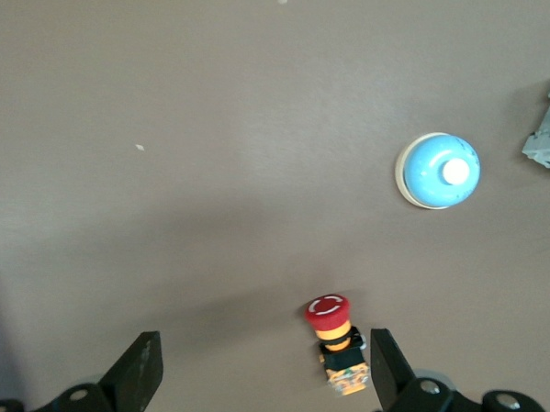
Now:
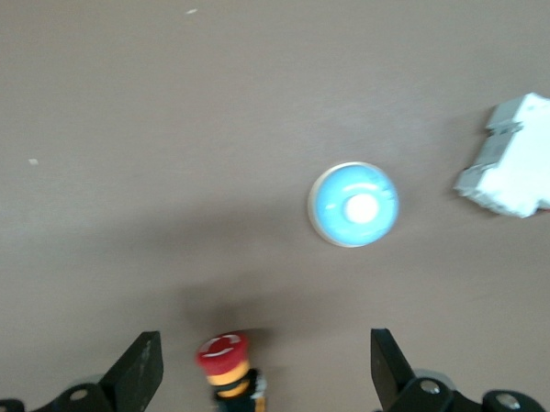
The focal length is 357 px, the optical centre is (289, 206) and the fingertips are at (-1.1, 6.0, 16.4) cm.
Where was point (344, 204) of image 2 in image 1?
[441, 169]
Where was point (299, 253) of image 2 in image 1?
[390, 219]
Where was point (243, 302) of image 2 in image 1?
[341, 266]
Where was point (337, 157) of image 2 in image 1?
[419, 129]
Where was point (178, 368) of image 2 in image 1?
[282, 330]
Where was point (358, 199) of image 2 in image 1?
[453, 163]
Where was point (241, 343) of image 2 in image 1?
[345, 303]
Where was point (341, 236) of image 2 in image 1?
[433, 199]
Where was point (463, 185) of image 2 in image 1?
[532, 149]
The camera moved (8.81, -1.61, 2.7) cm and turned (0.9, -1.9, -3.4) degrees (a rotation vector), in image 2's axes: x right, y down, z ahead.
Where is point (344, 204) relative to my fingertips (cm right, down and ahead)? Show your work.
In image 1: (441, 169)
Lens distortion: small
Without the rotation = (441, 169) rotated by (-0.9, 1.9, 3.4) degrees = (457, 184)
Shift in x = 457 − 344 = 113 px
Pixels from centre = 457 − 289 = 168 px
Depth = (focal length × move right − pixels from centre × move ahead) ÷ shift = (357 × 8.81 − 168 × 2.7) ÷ 113 = (3145.17 − 453.6) ÷ 113 = 2691.57 ÷ 113 = 23.8 cm
Right of the camera = (x − centre x) × depth ÷ focal length = (344 − 289) × 23.8 ÷ 357 = 3.7 cm
Down from the camera = (y − centre y) × depth ÷ focal length = (204 − 206) × 23.8 ÷ 357 = -0.1 cm
Offset = (right, down, depth) − fingertips = (3.7, -0.1, 23.8) − (-1.1, 6.0, 16.4) = (4.8, -6.1, 7.4) cm
Between the fingers? no
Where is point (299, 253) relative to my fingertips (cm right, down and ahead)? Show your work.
In image 1: (390, 219)
Lens distortion: small
Without the rotation = (390, 219) rotated by (-0.9, 1.9, 3.4) degrees = (402, 231)
Shift in x = 402 − 299 = 103 px
Pixels from centre = 402 − 289 = 113 px
Depth = (focal length × move right − pixels from centre × move ahead) ÷ shift = (357 × 8.81 − 113 × 2.7) ÷ 103 = (3145.17 − 305.1) ÷ 103 = 2840.07 ÷ 103 = 27.6 cm
Right of the camera = (x − centre x) × depth ÷ focal length = (299 − 289) × 27.6 ÷ 357 = 0.8 cm
Down from the camera = (y − centre y) × depth ÷ focal length = (253 − 206) × 27.6 ÷ 357 = 3.6 cm
Offset = (right, down, depth) − fingertips = (0.8, 3.6, 27.6) − (-1.1, 6.0, 16.4) = (1.9, -2.4, 11.2) cm
Between the fingers? no
